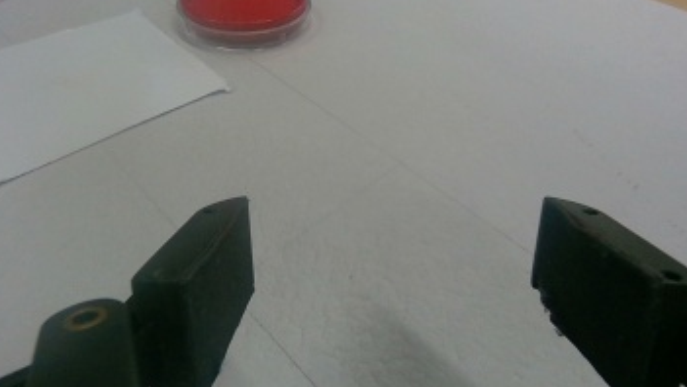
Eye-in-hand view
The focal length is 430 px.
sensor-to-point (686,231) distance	7 inches
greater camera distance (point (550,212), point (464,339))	point (464,339)
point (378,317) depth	6 inches
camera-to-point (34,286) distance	6 inches
